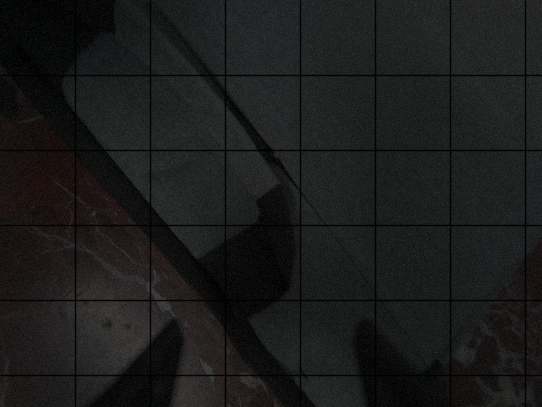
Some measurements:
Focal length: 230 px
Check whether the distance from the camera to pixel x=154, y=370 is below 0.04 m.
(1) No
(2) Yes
(1)
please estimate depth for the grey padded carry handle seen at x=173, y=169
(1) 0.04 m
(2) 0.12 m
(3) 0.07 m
(2)
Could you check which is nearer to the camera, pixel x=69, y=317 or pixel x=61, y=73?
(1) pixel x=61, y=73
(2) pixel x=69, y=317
(1)
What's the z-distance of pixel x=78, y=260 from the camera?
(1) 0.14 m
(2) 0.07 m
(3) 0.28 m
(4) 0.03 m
(1)
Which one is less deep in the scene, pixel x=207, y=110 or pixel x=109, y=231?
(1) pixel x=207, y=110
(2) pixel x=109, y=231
(1)
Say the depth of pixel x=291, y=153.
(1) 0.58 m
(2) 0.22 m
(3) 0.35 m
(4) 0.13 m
(4)
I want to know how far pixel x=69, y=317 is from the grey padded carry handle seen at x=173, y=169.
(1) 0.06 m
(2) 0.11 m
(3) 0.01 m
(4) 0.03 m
(2)
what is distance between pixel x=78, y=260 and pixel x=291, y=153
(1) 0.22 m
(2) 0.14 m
(2)
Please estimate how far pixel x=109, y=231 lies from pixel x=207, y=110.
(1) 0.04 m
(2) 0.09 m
(2)
